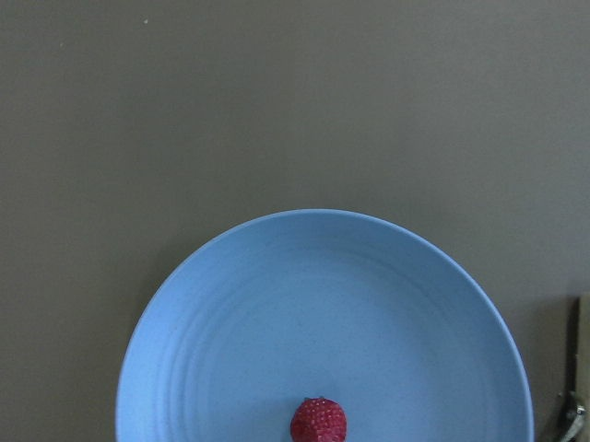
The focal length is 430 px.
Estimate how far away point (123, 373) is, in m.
0.242
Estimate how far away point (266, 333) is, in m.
0.264
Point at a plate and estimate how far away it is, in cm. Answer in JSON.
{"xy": [333, 304], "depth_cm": 26.2}
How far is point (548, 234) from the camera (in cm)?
25.7
